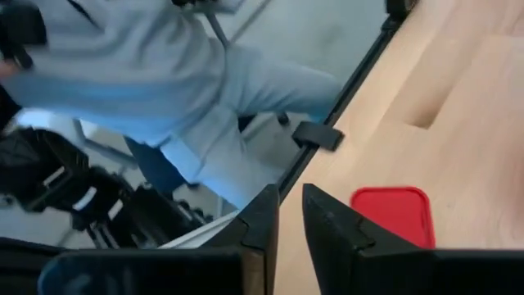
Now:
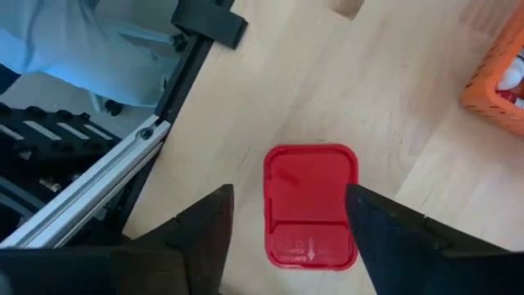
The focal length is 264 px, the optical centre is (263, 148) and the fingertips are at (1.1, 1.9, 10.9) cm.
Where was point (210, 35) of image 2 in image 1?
[317, 142]
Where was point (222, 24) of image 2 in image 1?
[325, 135]
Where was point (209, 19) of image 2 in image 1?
[317, 132]
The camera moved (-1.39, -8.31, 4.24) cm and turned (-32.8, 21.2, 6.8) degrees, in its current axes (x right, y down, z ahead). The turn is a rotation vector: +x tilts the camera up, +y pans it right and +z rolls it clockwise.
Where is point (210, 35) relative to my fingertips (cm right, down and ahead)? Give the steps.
In image 1: (317, 142)
Lens distortion: small
Without the rotation = (317, 142) rotated by (32.8, -21.2, -6.8) degrees = (204, -34)
Parallax in y = -34 - 35 = -69 px
Pixels from centre = -34 - 148 = -182 px
Depth = (focal length * move down - pixels from centre * move ahead) / parallax = (264 * (-8.31) - (-182) * 4.24) / (-69) = (-2193.84 - (-771.68)) / (-69) = -1422.16 / (-69) = 20.6 cm
Right of the camera = (x - centre x) * depth / focal length = (210 - 263) * 20.6 / 264 = -4.1 cm
Down from the camera = (y - centre y) * depth / focal length = (35 - 148) * 20.6 / 264 = -8.8 cm
From the fingertips = (right, down, depth) - fingertips = (-4.1, -8.8, 20.6) - (1.1, 1.9, 10.9) = (-5.2, -10.7, 9.7) cm
Between the fingers? no
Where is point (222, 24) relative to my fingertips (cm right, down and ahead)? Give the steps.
In image 1: (325, 135)
Lens distortion: small
Without the rotation = (325, 135) rotated by (32.8, -21.2, -6.8) degrees = (213, -44)
Parallax in y = -44 - 24 = -68 px
Pixels from centre = -44 - 148 = -192 px
Depth = (focal length * move down - pixels from centre * move ahead) / parallax = (264 * (-8.31) - (-192) * 4.24) / (-68) = (-2193.84 - (-814.08)) / (-68) = -1379.76 / (-68) = 20.3 cm
Right of the camera = (x - centre x) * depth / focal length = (222 - 263) * 20.3 / 264 = -3.2 cm
Down from the camera = (y - centre y) * depth / focal length = (24 - 148) * 20.3 / 264 = -9.5 cm
From the fingertips = (right, down, depth) - fingertips = (-3.2, -9.5, 20.3) - (1.1, 1.9, 10.9) = (-4.3, -11.4, 9.4) cm
Between the fingers? no
